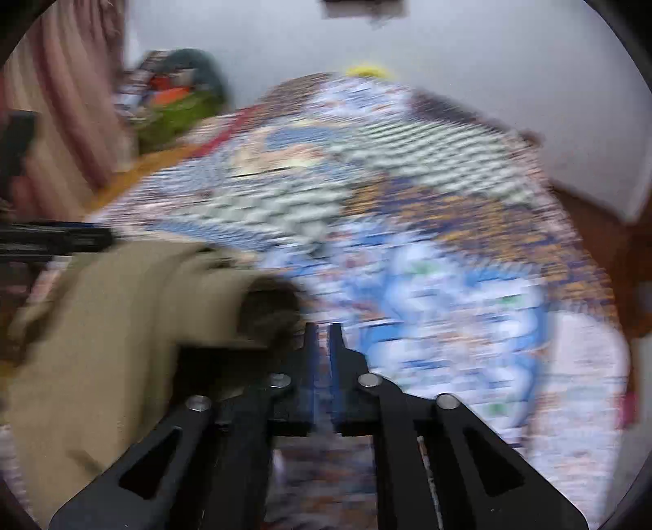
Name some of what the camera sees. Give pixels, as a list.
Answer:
- pants (102,347)

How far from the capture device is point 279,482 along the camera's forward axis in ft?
0.288

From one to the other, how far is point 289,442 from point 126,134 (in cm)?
192.4

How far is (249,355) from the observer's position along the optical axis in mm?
126

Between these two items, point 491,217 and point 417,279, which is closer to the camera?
point 417,279

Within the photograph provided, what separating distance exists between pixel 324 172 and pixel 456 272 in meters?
0.179

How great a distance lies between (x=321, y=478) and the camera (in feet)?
0.305

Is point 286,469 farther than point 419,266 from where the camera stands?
No

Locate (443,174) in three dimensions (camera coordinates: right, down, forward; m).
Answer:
(0.166, -0.126, 0.287)

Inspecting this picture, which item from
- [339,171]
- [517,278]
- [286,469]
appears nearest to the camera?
[286,469]

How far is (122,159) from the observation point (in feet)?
3.833

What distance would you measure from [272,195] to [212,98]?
161.5cm

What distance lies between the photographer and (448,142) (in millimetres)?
321

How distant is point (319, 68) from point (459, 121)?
111.9 centimetres

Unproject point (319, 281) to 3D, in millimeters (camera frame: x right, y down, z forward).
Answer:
(1, 8, 176)

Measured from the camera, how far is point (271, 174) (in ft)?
0.916

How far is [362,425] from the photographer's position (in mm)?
60

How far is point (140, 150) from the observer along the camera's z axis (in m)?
1.267
